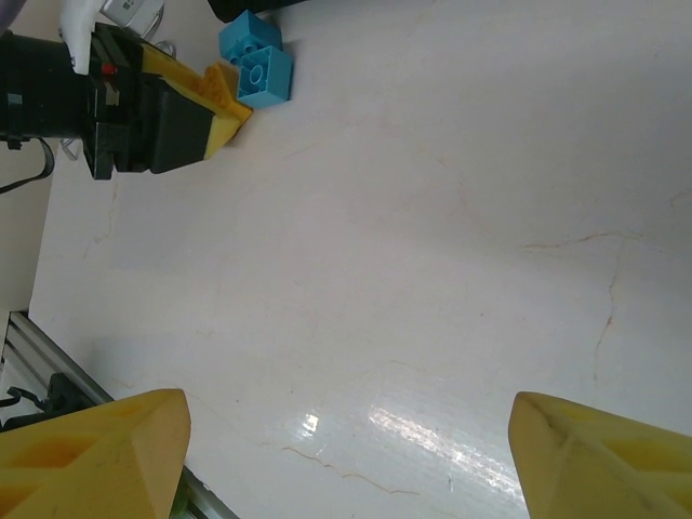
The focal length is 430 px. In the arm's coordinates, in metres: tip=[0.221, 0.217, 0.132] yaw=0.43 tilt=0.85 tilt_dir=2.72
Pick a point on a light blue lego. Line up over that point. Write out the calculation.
Light blue lego: pixel (249, 32)
Spot straight below the gripper: (512, 365)
Offset right in the image ~ -0.150 m
Offset up in the image ~ 0.206 m
Image right, in the arm's axes = (cos(yaw), sin(yaw)) = (cos(0.43), sin(0.43)) = (0.909, 0.417)
Image up, in the arm's axes = (-sin(yaw), cos(yaw)) = (-0.417, 0.909)
Move = offset right * image right + offset up * image up = -0.150 * (0.909, 0.417) + 0.206 * (-0.417, 0.909) = (-0.222, 0.125) m
Target = tip + move = (0.221, 0.217) + (-0.222, 0.125) = (-0.001, 0.342) m
Length of the move = sqrt((-0.222)**2 + 0.125**2) = 0.255 m
Lined up before moving (within 0.02 m)? 0.255 >= 0.02, so no
